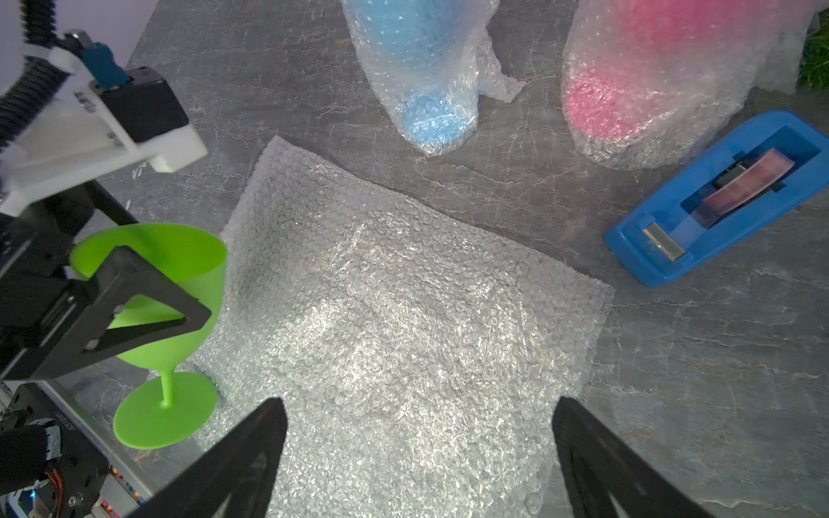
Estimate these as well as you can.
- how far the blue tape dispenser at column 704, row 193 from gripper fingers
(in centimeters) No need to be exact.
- 23 centimeters
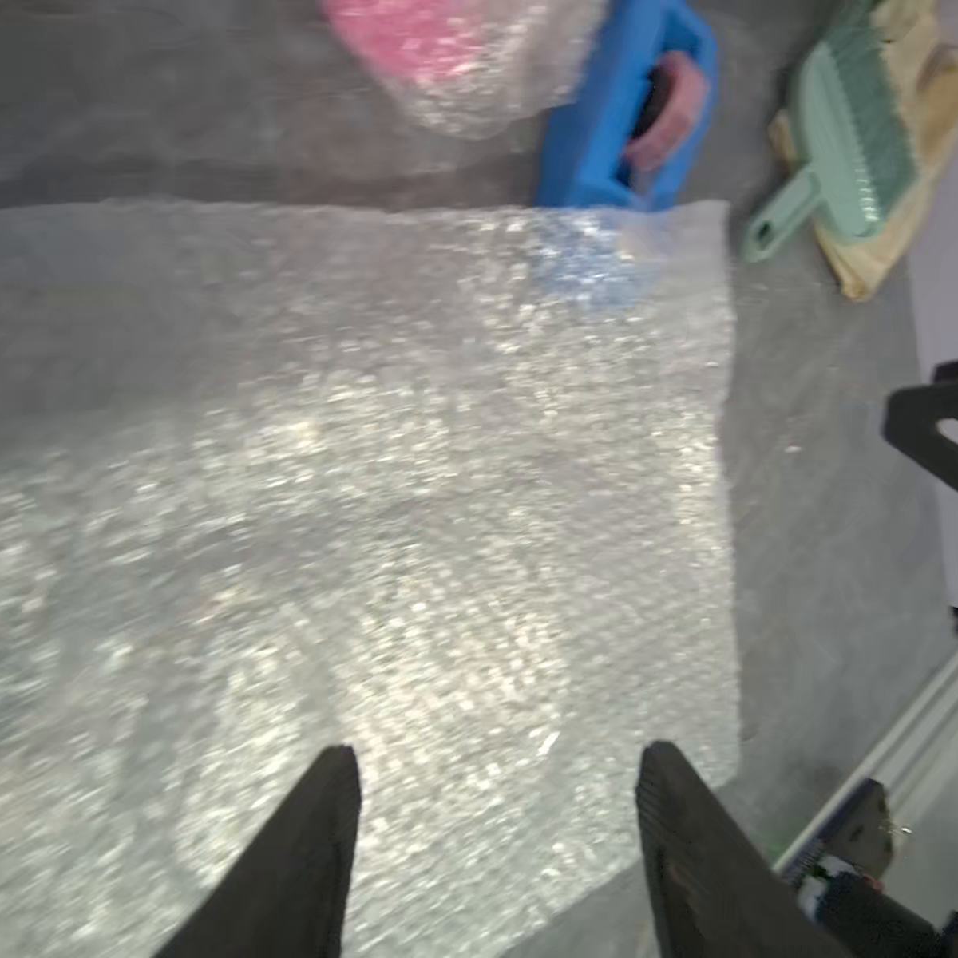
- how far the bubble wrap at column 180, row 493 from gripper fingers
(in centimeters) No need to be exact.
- 14 centimeters
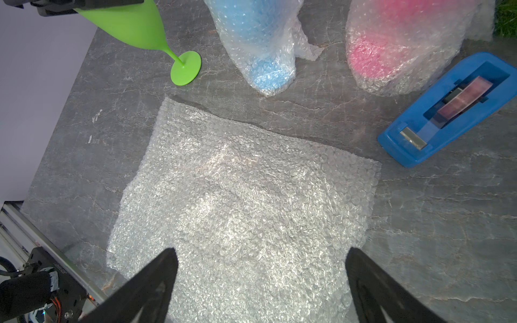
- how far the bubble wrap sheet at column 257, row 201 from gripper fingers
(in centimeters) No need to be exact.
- 18 centimeters
